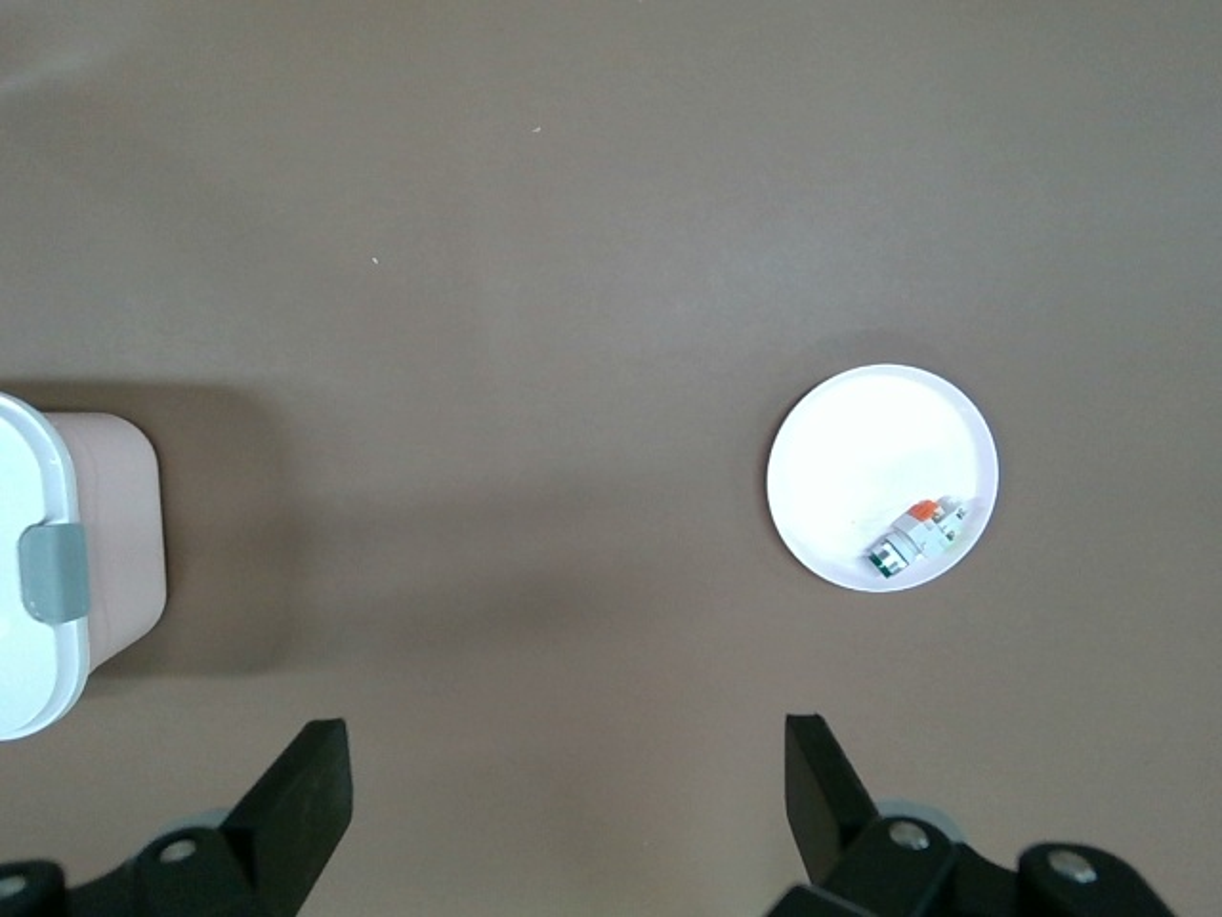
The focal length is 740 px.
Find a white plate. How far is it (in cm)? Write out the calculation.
Location: (884, 438)
Edges: (768, 478), (997, 478)
Span in the image = 997 - 768 = 229 px
Physical span ≈ 18.3 cm
Distance from the camera = focal length · physical span / span in the image = 740 · 18.3 / 229 = 59.1 cm
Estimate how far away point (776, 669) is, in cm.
63.1
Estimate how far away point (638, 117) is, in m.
0.579
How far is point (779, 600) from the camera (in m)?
0.623
